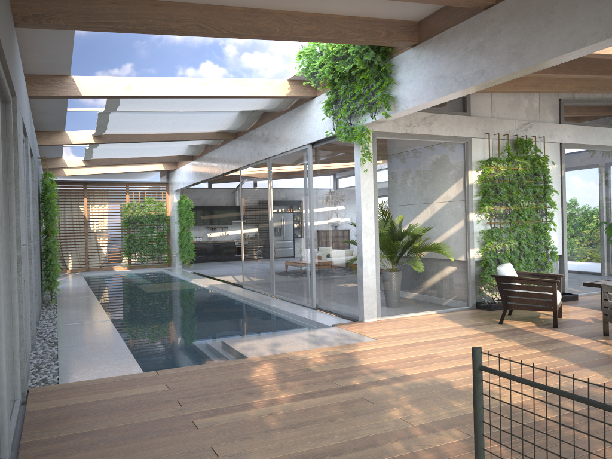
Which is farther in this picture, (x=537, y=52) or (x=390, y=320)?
(x=390, y=320)

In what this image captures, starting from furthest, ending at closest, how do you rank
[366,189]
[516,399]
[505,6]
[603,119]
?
[603,119], [366,189], [505,6], [516,399]

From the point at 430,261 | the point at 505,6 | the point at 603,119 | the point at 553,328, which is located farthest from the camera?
the point at 603,119

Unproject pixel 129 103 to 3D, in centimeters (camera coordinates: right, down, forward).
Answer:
(-274, -195, 822)

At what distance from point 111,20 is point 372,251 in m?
4.36

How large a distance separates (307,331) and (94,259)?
14.3m

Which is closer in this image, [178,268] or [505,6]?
[505,6]

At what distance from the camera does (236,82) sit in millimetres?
7908

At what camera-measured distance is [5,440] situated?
3145 mm

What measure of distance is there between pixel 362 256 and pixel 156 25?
3980 millimetres

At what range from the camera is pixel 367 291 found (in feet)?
24.1

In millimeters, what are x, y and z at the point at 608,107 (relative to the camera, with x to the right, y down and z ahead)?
(5509, -2224, 9645)

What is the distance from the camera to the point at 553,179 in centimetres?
883

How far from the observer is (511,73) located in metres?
4.89

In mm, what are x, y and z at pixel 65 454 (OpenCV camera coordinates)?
(-1467, 1372, 3232)

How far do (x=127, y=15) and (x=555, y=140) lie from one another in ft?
23.6

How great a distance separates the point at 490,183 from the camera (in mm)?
8090

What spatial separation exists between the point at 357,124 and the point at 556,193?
401 centimetres

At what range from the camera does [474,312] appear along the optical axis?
790cm

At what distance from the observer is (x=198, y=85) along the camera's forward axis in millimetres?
7665

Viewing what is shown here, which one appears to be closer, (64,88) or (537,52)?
(537,52)

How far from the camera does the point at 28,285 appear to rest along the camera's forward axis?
6066 mm

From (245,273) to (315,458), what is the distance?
891cm
